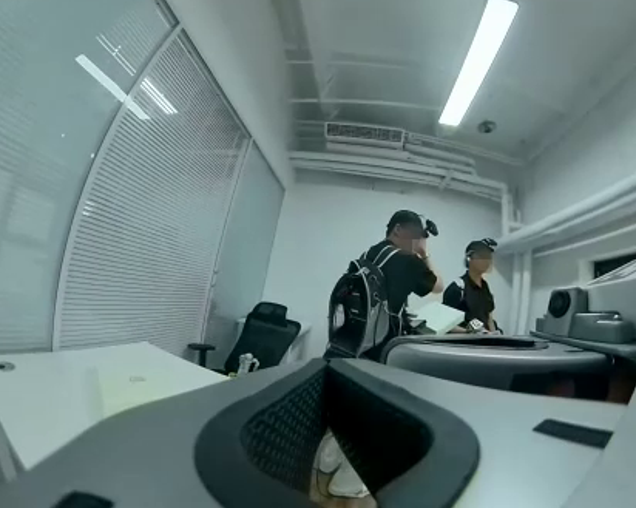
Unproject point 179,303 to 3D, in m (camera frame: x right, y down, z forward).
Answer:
(-0.854, 0.309, 1.311)

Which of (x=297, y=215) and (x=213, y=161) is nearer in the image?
(x=213, y=161)

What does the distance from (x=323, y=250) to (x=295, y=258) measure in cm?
33.0

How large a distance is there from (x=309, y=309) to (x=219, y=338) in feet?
3.379

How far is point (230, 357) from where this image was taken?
166.4 centimetres

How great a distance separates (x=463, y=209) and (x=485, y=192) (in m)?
0.344

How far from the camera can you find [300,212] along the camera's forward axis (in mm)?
2768

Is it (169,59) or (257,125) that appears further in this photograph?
(257,125)

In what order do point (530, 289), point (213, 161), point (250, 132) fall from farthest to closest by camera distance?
point (530, 289) → point (250, 132) → point (213, 161)

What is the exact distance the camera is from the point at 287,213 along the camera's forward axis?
9.064ft

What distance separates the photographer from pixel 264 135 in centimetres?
192.5

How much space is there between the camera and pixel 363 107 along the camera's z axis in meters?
2.378

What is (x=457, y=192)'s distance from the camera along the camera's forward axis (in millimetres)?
2651

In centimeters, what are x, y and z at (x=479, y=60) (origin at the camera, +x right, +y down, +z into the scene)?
(101.8, -122.0, 102.1)

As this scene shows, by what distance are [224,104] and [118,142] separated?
2.770 ft

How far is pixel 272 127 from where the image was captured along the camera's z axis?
203.3cm

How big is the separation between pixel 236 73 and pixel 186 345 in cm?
188.3

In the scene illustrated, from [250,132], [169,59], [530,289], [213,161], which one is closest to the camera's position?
[169,59]

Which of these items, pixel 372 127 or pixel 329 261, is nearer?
pixel 372 127

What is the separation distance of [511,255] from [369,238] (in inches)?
69.97

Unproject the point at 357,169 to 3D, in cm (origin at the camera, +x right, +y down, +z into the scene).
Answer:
(45.3, -98.3, 256.5)

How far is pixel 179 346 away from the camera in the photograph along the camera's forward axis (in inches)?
52.63

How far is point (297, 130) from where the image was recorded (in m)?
2.694
